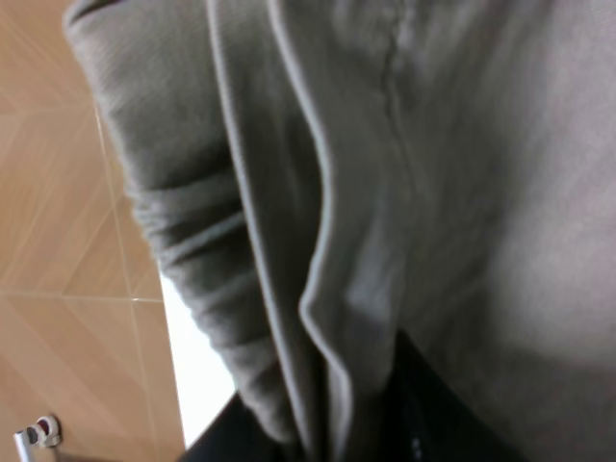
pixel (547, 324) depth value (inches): 5
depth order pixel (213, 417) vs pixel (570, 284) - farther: pixel (213, 417)
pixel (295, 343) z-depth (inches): 4
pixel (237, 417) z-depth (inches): 4
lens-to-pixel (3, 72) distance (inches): 21
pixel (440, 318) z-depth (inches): 6
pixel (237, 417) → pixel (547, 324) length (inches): 3
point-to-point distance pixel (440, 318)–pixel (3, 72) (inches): 21
